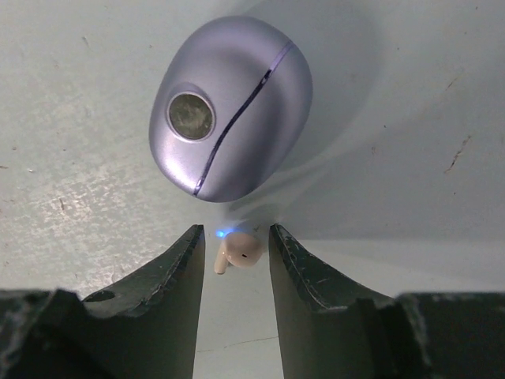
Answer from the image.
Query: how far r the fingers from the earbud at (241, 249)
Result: About 0.3 in straight-line.
